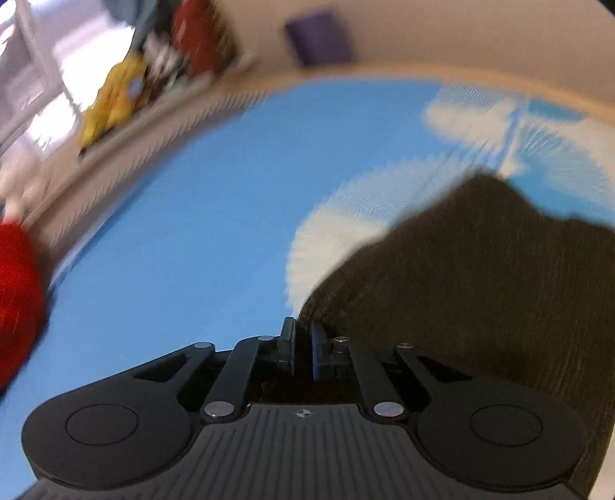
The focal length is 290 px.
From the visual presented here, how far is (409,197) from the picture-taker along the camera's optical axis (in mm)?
277

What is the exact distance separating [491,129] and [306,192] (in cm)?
27.8

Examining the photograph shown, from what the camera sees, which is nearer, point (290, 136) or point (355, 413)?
point (355, 413)

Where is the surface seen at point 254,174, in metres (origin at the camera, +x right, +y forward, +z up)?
(-0.079, 0.417, 0.127)

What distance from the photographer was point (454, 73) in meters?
0.39

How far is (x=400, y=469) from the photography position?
0.04 m

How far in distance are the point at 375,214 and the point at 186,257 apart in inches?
9.00

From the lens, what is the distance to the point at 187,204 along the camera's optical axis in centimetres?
43.2

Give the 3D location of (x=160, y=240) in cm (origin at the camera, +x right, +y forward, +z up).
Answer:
(-21.8, 38.9, 2.7)

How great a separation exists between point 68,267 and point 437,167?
0.72m

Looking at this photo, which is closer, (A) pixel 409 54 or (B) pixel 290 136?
(B) pixel 290 136

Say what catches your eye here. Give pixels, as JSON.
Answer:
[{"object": "pants", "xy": [480, 277]}]

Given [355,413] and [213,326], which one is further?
[213,326]

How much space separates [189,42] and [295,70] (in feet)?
1.34

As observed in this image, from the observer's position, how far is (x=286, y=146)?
0.45m

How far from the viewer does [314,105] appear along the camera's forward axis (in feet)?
1.75

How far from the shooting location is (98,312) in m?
0.33

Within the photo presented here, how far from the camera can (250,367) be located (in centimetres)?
7.6
